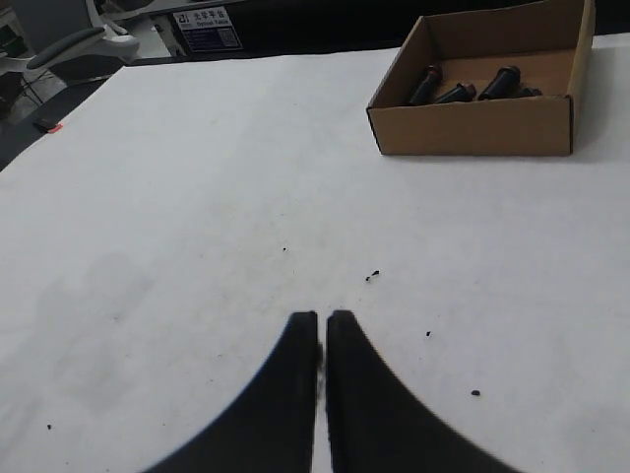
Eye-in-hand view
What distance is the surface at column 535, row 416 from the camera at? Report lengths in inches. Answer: 9.5 in
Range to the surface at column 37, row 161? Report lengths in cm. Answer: 65.5 cm
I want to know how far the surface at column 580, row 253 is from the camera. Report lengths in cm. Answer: 29.8 cm
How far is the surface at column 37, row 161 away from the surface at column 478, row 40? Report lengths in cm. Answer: 57.0 cm
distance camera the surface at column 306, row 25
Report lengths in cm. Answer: 67.1 cm
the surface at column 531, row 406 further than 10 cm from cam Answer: Yes
